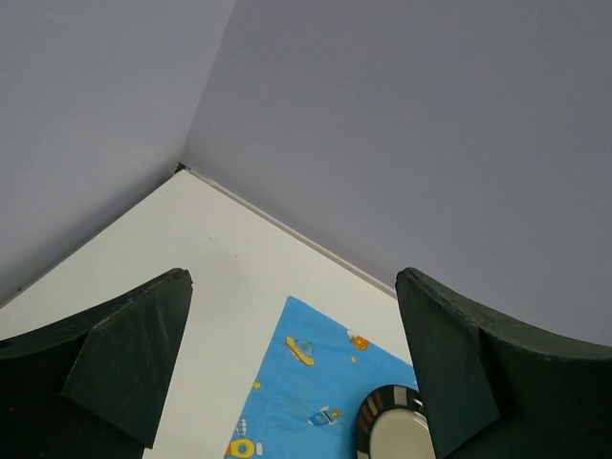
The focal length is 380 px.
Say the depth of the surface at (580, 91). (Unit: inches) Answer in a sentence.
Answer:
The surface at (580, 91) sits about 21.2 inches away.
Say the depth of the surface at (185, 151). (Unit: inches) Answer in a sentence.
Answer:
The surface at (185, 151) sits about 29.4 inches away.
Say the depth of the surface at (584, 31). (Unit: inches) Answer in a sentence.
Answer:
The surface at (584, 31) sits about 19.7 inches away.
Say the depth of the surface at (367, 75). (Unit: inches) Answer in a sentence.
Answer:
The surface at (367, 75) sits about 23.3 inches away.
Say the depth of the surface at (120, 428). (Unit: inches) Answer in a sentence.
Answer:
The surface at (120, 428) sits about 3.7 inches away.
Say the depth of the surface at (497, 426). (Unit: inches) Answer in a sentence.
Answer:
The surface at (497, 426) sits about 2.9 inches away.
